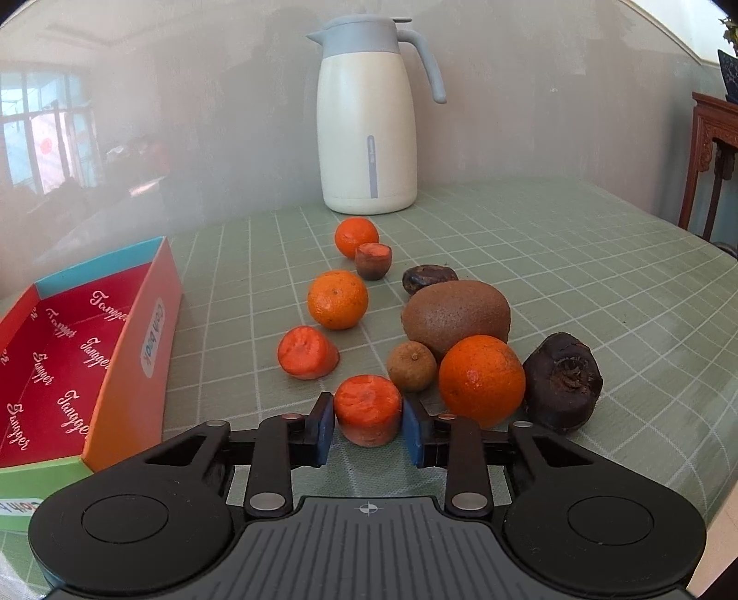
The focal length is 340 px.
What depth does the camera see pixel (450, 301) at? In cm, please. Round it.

17 cm

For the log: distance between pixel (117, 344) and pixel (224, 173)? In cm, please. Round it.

40 cm

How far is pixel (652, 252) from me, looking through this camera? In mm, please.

307 mm

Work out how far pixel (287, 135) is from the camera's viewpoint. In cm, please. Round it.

44 cm

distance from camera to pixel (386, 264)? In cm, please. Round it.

27 cm

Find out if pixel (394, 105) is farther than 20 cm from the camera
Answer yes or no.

Yes

